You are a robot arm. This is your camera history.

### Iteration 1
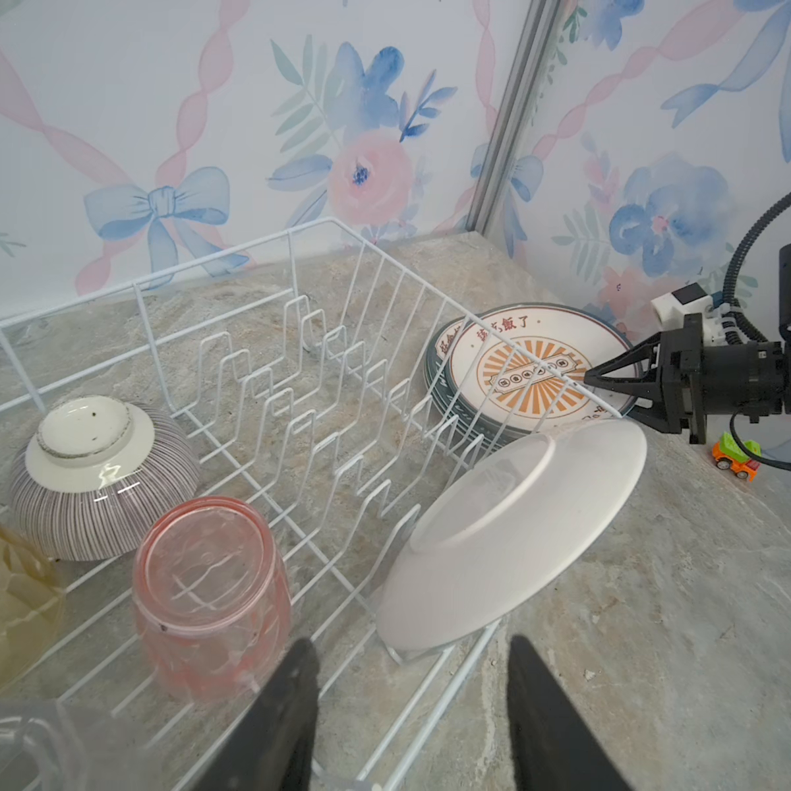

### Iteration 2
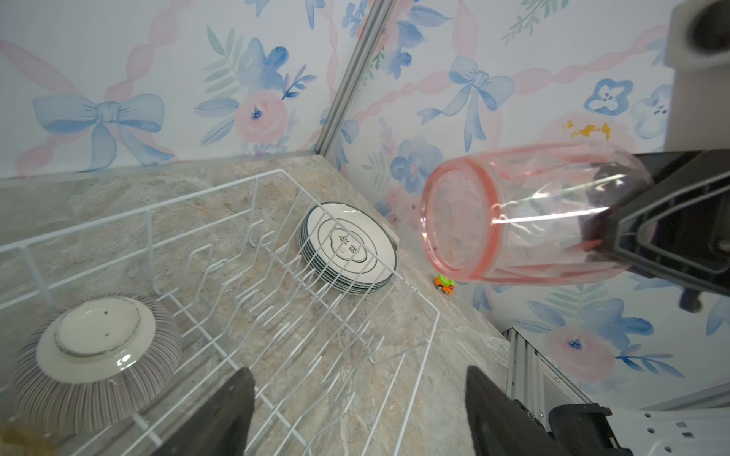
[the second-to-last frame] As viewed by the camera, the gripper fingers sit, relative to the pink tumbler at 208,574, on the right.
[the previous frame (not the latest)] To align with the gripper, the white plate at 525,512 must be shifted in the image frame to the left.
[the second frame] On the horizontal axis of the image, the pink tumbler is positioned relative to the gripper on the right.
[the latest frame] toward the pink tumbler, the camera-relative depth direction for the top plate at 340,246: closer
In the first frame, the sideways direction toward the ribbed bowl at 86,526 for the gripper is left.
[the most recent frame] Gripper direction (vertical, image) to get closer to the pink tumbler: up.
